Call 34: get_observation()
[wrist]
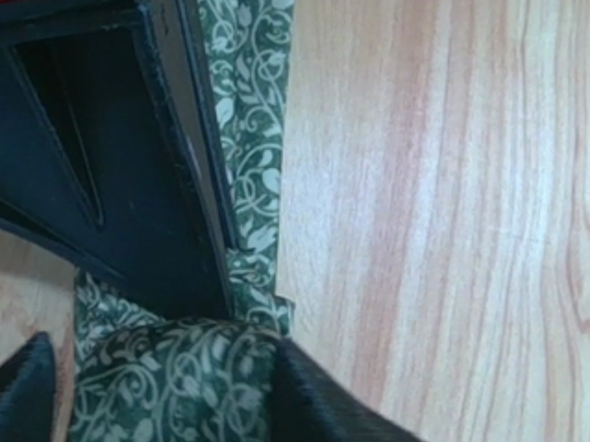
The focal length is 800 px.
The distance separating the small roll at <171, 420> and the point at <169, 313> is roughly 2.6 cm.
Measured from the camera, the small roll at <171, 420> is 14.6 cm away.
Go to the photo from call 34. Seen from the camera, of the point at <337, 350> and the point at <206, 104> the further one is the point at <337, 350>.
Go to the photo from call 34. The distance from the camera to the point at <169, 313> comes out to 16.4 cm.
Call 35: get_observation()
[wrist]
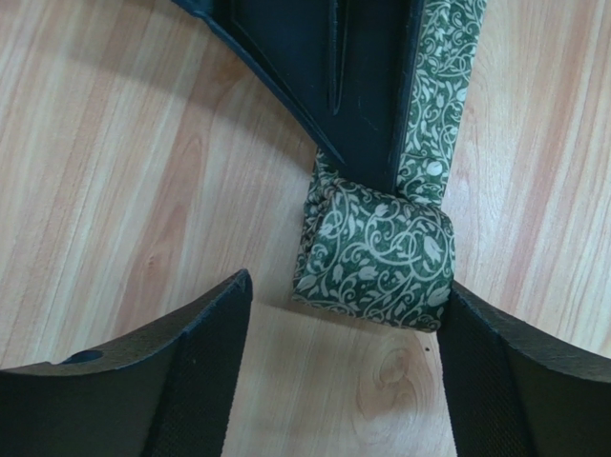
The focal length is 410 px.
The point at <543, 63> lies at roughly 16.7 cm from the camera.
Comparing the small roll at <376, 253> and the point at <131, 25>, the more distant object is the point at <131, 25>.
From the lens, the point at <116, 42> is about 16.9 cm away.
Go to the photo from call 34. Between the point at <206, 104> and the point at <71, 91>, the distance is 2.7 cm.
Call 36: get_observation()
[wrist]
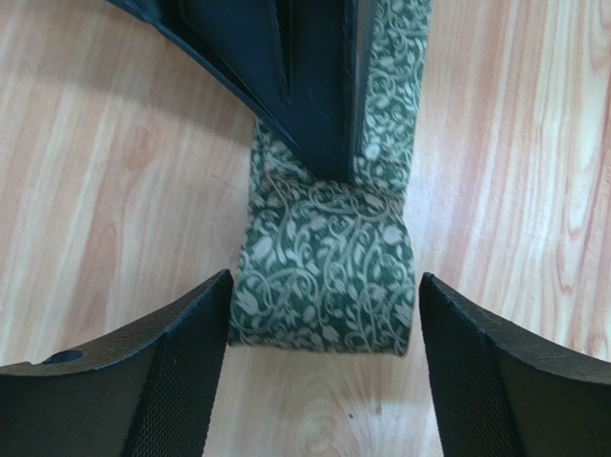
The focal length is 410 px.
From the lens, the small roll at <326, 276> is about 11.8 cm away.
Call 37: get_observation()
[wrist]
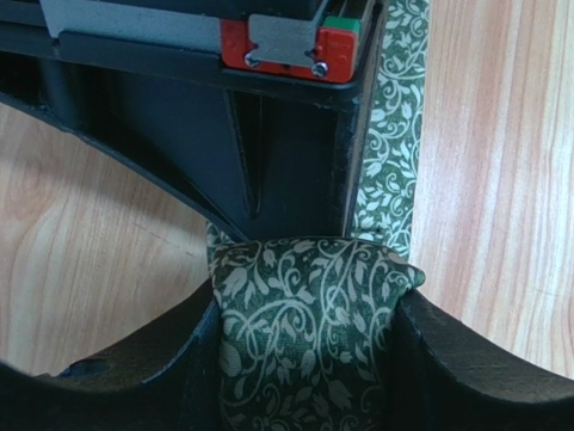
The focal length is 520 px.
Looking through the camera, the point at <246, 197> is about 12.3 cm away.
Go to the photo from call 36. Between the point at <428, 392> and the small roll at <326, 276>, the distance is 8.4 cm.
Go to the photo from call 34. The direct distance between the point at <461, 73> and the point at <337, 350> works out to 7.6 cm.
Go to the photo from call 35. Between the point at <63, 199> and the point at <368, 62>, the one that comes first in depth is the point at <368, 62>.
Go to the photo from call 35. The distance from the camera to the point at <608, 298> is 15.8 cm.
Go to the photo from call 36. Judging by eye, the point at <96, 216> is 16.8 cm from the camera.
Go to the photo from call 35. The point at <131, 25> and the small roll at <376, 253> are 13.4 cm apart.
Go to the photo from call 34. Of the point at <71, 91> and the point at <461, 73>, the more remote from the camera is the point at <461, 73>.
